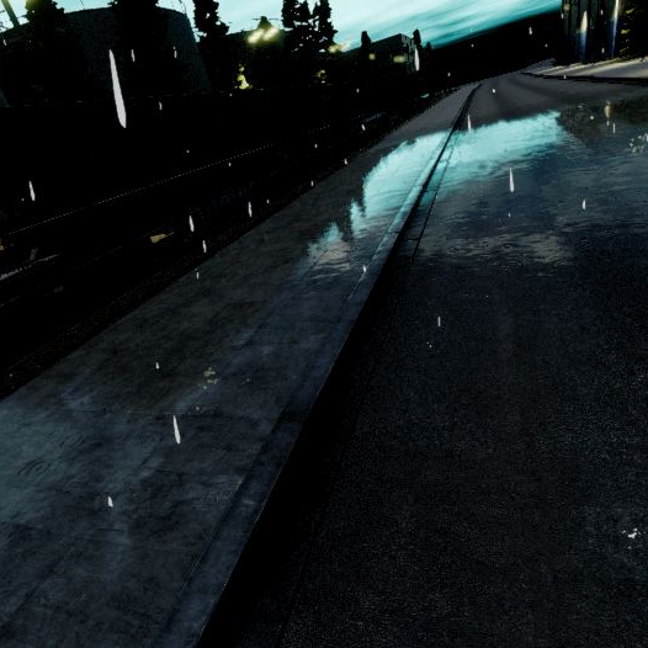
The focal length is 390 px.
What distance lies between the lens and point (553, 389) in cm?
395

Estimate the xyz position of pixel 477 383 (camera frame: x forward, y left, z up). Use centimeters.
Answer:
(430, -168, -66)

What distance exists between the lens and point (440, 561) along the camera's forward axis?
2791 millimetres

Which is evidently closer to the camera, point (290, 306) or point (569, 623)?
point (569, 623)

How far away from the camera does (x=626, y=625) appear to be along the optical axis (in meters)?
2.23

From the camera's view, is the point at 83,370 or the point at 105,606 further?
the point at 83,370

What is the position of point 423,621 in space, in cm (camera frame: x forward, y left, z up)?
(250, -63, -190)

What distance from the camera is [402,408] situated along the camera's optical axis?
4254 mm

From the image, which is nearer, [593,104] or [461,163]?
[461,163]

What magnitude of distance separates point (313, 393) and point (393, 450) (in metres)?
1.09

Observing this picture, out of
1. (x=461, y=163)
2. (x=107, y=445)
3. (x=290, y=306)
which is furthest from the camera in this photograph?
(x=461, y=163)

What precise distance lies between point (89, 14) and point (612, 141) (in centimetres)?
3662

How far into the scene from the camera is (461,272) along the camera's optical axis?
22.5 feet

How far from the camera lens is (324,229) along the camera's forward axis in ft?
35.1

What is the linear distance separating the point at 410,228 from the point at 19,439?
8.42m

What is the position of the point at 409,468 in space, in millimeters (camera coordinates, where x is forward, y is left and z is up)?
(3545, -774, -1307)

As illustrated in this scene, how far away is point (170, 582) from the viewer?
288 cm

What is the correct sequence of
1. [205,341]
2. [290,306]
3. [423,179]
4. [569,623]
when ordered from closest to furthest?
[569,623] < [205,341] < [290,306] < [423,179]

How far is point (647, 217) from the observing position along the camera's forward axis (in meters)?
7.00

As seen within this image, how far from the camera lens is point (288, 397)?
448 centimetres

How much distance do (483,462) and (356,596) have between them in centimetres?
151

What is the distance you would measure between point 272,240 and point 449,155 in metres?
11.1

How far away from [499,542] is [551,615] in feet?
1.63
